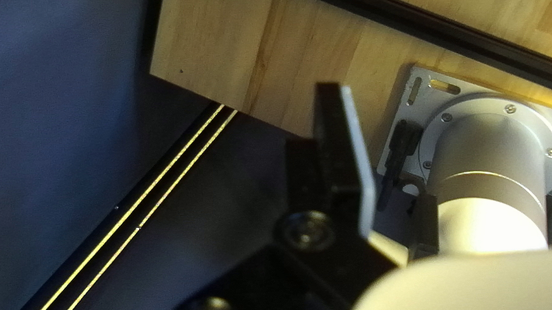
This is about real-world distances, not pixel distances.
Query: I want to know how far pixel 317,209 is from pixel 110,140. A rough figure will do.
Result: 67cm.
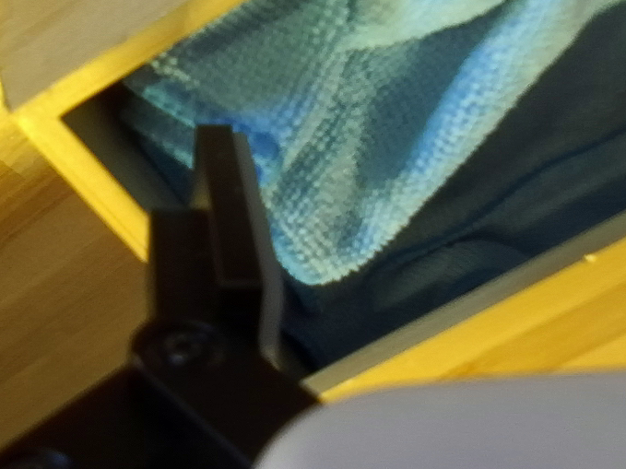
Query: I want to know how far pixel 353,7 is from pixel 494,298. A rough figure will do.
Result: 9cm.
